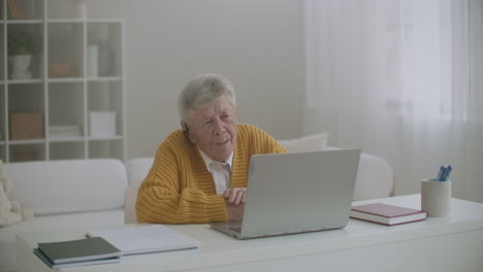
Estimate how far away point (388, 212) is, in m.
3.04
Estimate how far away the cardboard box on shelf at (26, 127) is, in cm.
615.0
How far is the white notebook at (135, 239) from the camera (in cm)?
276.1
